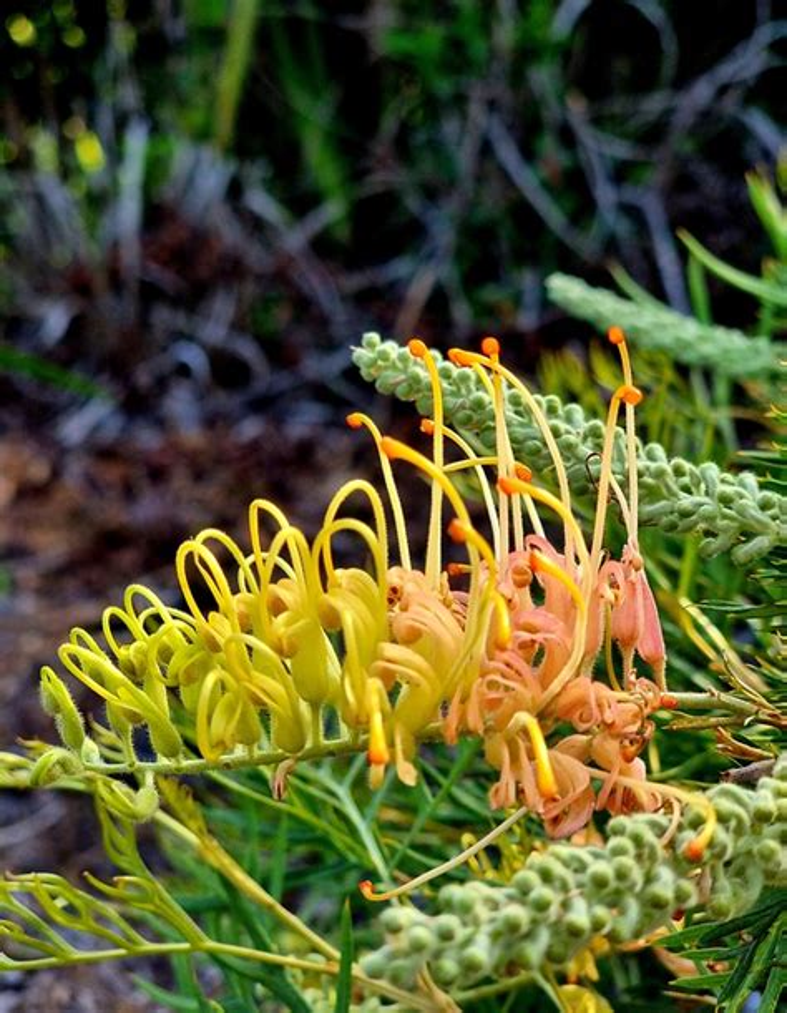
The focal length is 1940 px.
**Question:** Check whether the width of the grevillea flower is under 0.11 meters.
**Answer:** Yes

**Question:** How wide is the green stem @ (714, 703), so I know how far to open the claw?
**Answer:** Approximately 0.003 meters.

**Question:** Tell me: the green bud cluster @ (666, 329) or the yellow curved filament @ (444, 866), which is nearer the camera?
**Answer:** The yellow curved filament sits closer.

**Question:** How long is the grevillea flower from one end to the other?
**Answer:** Best guess, 0.106 meters.

